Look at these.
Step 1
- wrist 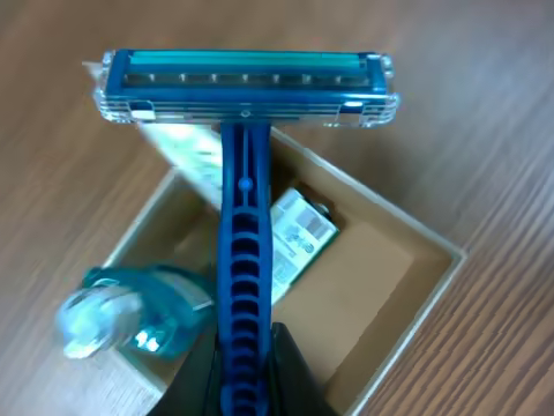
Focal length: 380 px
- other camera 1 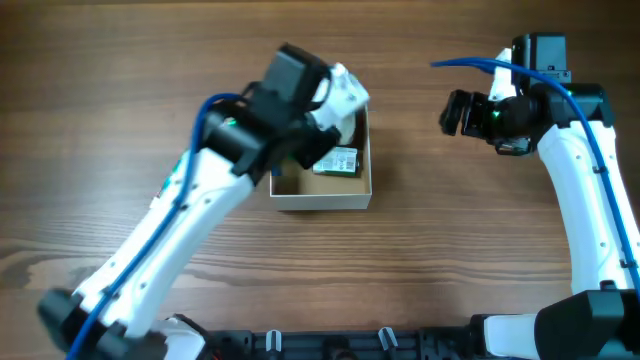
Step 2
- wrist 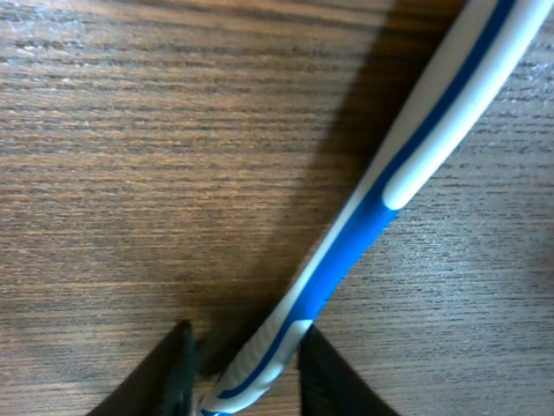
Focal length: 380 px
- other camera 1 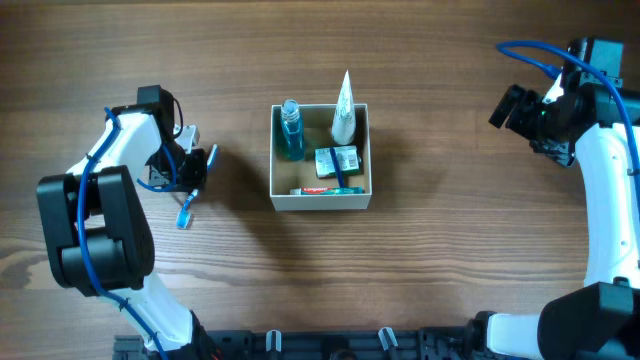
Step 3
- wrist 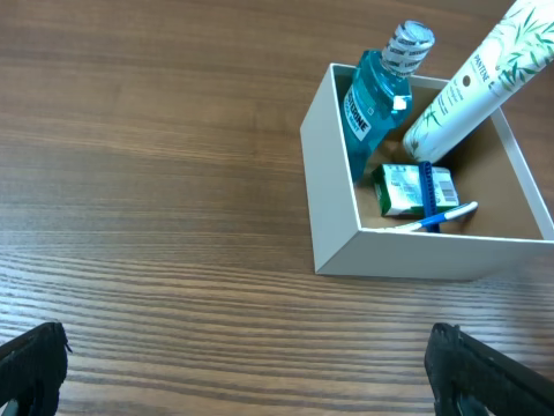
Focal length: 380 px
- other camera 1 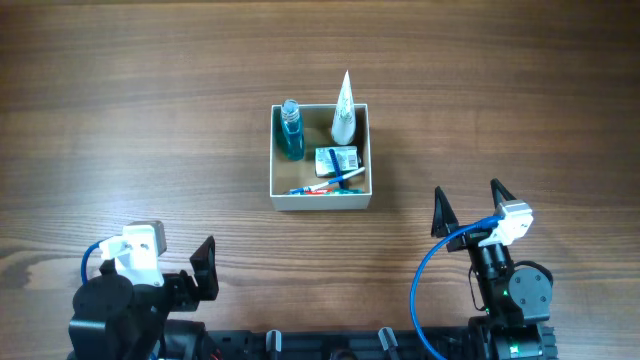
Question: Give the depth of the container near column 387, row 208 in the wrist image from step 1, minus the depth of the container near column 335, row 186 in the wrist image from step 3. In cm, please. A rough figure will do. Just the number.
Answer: -9

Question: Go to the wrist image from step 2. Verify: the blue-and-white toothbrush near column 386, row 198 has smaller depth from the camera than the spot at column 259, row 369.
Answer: yes

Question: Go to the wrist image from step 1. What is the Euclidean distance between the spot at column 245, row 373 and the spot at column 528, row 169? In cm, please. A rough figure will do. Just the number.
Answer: 34

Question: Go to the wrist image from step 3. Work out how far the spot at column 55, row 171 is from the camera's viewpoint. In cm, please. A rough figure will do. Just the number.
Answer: 36

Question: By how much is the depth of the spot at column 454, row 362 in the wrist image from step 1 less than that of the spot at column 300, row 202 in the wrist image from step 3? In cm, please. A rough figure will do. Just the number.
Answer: 9

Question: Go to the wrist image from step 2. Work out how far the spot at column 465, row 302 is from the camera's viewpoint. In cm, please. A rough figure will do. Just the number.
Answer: 10

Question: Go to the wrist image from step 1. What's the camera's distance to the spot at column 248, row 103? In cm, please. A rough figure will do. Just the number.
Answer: 8

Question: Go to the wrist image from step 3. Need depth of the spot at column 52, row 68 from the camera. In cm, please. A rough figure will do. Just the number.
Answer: 42

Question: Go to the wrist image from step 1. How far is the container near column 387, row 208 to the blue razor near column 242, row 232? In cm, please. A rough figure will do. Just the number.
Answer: 18

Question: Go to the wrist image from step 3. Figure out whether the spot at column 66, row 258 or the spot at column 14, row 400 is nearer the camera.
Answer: spot at column 14, row 400

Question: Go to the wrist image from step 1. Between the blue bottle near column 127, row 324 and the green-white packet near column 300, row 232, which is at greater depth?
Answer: green-white packet

